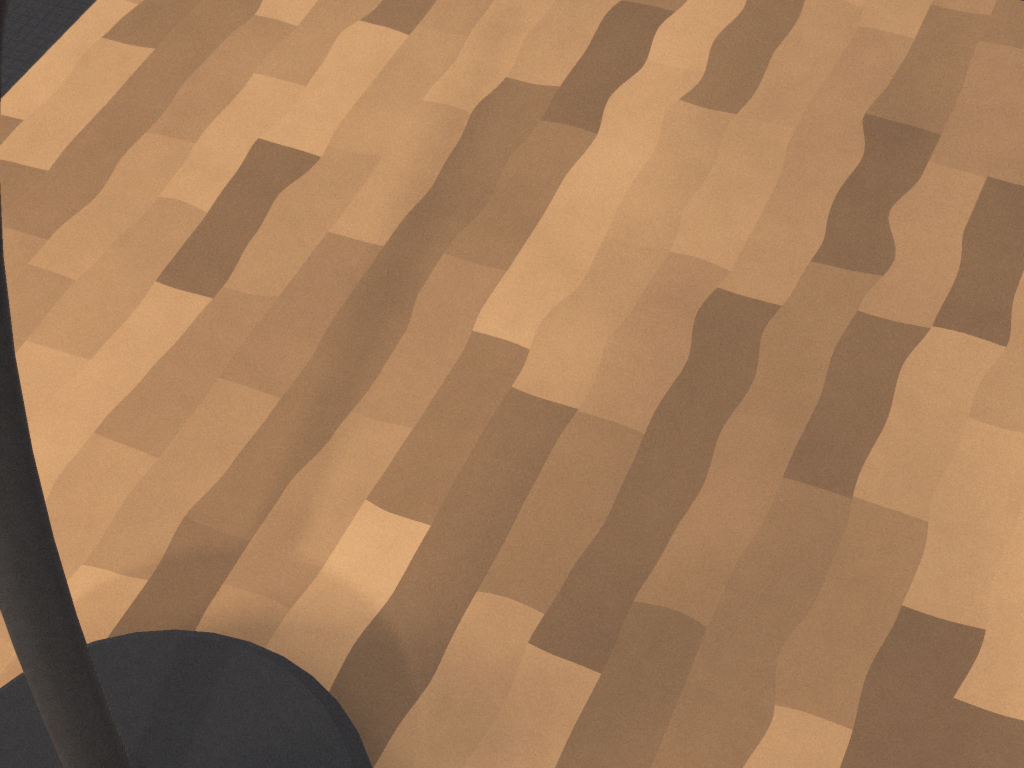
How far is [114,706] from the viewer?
48.8 centimetres

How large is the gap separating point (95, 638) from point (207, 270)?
0.16m

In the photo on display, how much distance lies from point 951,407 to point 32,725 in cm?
29.8

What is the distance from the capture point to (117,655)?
1.637ft

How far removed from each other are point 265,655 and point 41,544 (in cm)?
14.8

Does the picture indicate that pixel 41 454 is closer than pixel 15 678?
No

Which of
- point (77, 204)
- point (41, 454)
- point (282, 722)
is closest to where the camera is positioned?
point (282, 722)

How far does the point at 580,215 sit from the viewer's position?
0.63 m

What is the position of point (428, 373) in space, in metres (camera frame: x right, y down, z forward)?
(-0.028, -0.004, 0.588)

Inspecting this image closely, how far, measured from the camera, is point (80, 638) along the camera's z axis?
0.39m

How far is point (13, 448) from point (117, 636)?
0.616ft

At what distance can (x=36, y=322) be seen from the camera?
616 millimetres

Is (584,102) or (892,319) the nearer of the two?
(892,319)

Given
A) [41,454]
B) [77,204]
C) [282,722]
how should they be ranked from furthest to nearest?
1. [77,204]
2. [41,454]
3. [282,722]

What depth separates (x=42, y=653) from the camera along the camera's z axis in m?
0.38

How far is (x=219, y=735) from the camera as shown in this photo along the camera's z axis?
479 mm

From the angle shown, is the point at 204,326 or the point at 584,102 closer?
the point at 204,326

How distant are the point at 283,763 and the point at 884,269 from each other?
0.27 m

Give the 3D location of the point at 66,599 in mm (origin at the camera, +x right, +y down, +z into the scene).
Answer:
(-96, 47, 378)

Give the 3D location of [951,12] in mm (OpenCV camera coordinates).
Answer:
(175, -148, 698)

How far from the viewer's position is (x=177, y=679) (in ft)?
1.61

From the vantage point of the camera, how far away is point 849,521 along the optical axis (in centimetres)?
53.6
